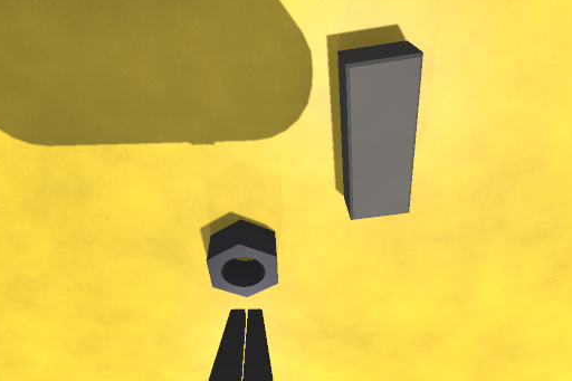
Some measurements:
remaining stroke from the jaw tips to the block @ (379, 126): 2.4 inches
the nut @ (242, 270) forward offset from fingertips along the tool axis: 3.0 inches
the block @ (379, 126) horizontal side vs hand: right
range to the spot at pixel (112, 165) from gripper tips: 4.3 inches
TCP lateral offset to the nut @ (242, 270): 0.4 inches left
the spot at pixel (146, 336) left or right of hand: left
